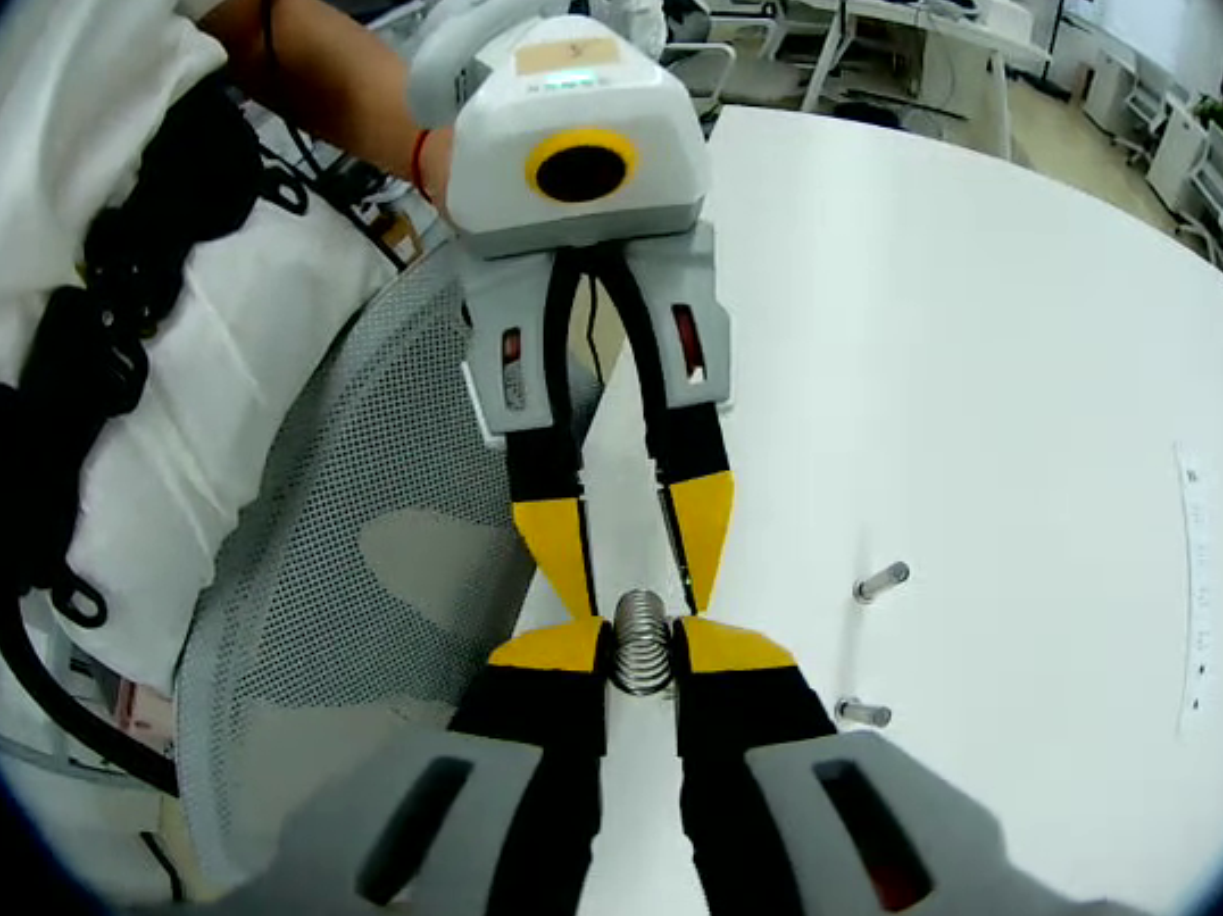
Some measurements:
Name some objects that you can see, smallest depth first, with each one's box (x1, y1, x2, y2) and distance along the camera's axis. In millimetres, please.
- small metal cylinder: [834, 698, 891, 727]; 203 mm
- small metal cylinder: [852, 561, 909, 605]; 242 mm
- gray mesh chair: [175, 248, 532, 889]; 252 mm

